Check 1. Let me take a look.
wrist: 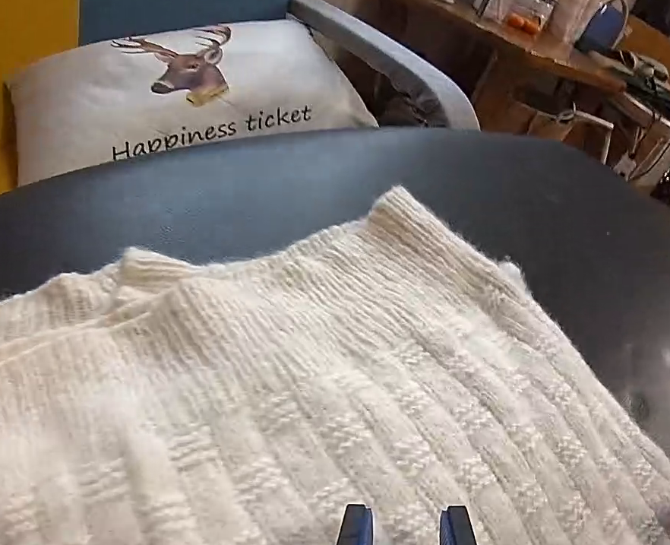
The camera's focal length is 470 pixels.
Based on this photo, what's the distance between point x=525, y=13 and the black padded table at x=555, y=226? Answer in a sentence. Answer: The black padded table at x=555, y=226 lies at a distance from point x=525, y=13 of about 928 mm.
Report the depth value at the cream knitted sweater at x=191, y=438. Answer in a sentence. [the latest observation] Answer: Judging by eye, the cream knitted sweater at x=191, y=438 is 148 mm from the camera.
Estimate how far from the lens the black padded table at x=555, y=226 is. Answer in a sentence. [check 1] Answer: Seen from the camera, the black padded table at x=555, y=226 lies at a depth of 355 mm.
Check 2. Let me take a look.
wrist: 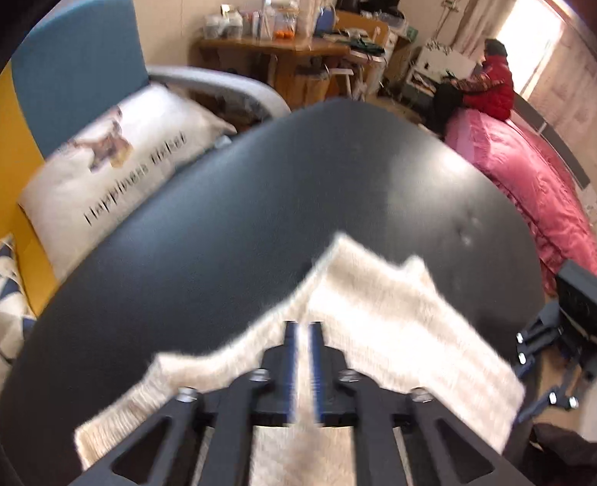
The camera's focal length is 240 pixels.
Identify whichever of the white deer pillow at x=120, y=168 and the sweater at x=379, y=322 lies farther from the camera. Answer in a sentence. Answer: Comparing how far the white deer pillow at x=120, y=168 and the sweater at x=379, y=322 are from the camera, the farther is the white deer pillow.
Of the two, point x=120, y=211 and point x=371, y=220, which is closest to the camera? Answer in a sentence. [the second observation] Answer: Of point x=120, y=211 and point x=371, y=220, nearest the camera position is point x=371, y=220.
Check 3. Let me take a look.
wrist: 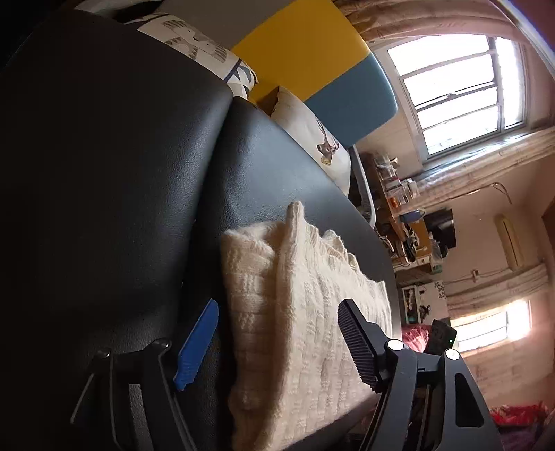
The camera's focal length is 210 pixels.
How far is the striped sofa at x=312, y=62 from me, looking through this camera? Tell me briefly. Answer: The depth of the striped sofa at x=312, y=62 is 607 mm.
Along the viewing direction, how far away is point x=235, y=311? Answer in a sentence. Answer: Judging by eye, point x=235, y=311 is 159 mm from the camera.
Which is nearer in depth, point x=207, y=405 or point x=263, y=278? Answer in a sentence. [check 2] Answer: Of point x=207, y=405 and point x=263, y=278, the lower depth value goes to point x=207, y=405.
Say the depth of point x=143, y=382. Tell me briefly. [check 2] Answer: Along the camera's viewing axis, point x=143, y=382 is 114 mm out.
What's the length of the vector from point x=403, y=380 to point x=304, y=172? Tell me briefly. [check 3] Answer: Straight-line distance, point x=403, y=380 to point x=304, y=172: 389 mm.
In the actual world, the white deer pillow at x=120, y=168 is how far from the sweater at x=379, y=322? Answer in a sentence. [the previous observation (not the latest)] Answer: The straight-line distance between the white deer pillow at x=120, y=168 and the sweater at x=379, y=322 is 488 mm.
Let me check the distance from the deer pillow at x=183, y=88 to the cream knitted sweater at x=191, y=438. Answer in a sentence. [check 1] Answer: In the real scene, the deer pillow at x=183, y=88 and the cream knitted sweater at x=191, y=438 are separated by 528 mm, point to point.
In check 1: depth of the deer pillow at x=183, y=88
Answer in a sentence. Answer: The distance from the camera to the deer pillow at x=183, y=88 is 556 mm.
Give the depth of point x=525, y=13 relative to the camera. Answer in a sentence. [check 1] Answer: Relative to the camera, point x=525, y=13 sits at a depth of 979 mm.
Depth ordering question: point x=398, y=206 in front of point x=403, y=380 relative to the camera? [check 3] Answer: No.
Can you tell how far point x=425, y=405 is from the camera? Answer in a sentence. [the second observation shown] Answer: The estimated depth of point x=425, y=405 from the camera is 55 mm.
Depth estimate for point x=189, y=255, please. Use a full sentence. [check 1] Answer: The distance between the camera and point x=189, y=255 comes out to 241 mm.
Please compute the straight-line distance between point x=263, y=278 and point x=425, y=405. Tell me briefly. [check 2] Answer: Point x=263, y=278 and point x=425, y=405 sit about 148 mm from each other.
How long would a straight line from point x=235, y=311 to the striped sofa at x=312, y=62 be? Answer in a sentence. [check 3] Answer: distance from point x=235, y=311 to the striped sofa at x=312, y=62 is roughly 897 mm
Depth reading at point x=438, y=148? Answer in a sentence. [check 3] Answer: From where the picture was taken, point x=438, y=148 is about 1281 mm away.
